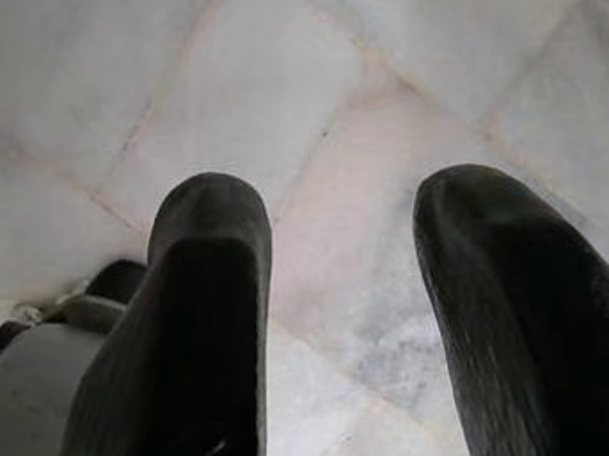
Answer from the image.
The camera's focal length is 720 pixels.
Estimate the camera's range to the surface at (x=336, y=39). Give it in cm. 64.2 centimeters
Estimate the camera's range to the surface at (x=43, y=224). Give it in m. 0.600 meters
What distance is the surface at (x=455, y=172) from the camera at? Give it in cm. 9.9 centimeters
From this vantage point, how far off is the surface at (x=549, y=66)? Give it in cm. 68.0 centimeters
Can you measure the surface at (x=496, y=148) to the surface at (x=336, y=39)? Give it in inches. 7.0 inches
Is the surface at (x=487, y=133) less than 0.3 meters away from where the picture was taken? No
